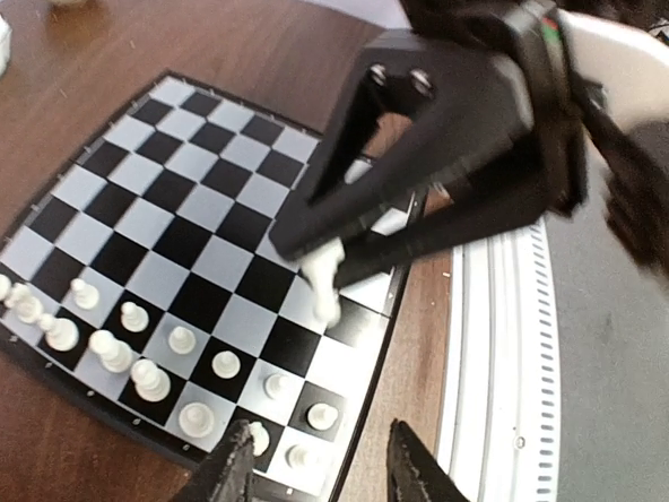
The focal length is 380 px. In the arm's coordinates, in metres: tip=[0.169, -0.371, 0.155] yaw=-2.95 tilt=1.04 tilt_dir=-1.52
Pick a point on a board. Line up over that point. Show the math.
Board: pixel (157, 214)
Where the gripper would land: (272, 454)
Offset right in the image: about -0.093 m
Offset up in the image: about 0.147 m
Image right, in the arm's axes = (cos(yaw), sin(yaw)) = (cos(-2.95), sin(-2.95)) = (-0.982, -0.190)
Image up, in the arm's axes = (-sin(yaw), cos(yaw)) = (0.190, -0.982)
Move = offset right * image right + offset up * image up = -0.093 * (-0.982, -0.190) + 0.147 * (0.190, -0.982) = (0.119, -0.127) m
New position = tip + move = (0.169, -0.371) + (0.119, -0.127) = (0.288, -0.498) m
Length of the move = sqrt(0.119^2 + (-0.127)^2) = 0.174 m
Lined up before moving (within 0.02 m)? 0.174 >= 0.02, so no
